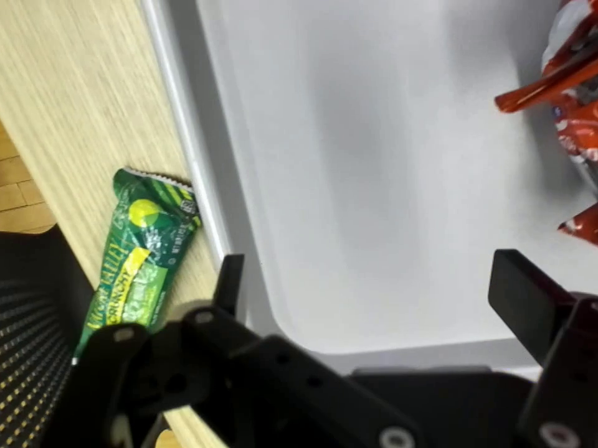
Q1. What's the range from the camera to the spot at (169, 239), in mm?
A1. 227 millimetres

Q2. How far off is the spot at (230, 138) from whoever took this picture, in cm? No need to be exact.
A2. 22 centimetres

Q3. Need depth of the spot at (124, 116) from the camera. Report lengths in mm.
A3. 226 millimetres

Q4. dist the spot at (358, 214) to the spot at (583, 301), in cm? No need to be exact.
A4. 13 centimetres

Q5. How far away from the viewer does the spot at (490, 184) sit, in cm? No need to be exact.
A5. 23 centimetres

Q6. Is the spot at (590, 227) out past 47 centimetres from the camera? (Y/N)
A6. N

